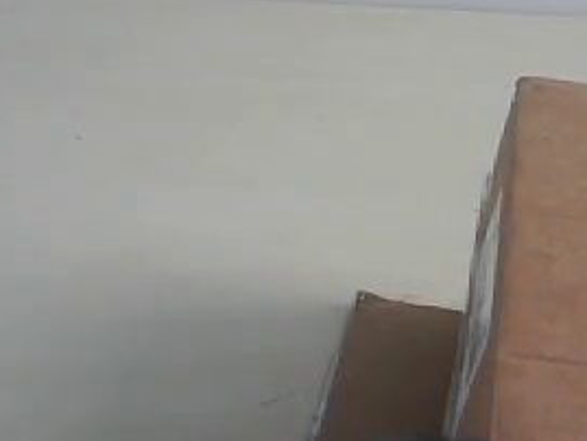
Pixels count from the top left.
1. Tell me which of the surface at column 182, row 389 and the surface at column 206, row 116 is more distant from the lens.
The surface at column 206, row 116.
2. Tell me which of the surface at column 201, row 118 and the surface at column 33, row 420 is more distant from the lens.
The surface at column 201, row 118.
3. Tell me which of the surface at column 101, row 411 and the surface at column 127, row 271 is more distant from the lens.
The surface at column 127, row 271.
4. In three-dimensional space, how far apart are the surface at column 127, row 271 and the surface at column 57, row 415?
8.3 centimetres.
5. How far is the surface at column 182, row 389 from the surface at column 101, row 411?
2.8 centimetres.
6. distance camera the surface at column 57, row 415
38.1 centimetres.
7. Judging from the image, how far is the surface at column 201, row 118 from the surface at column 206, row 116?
0.3 centimetres.
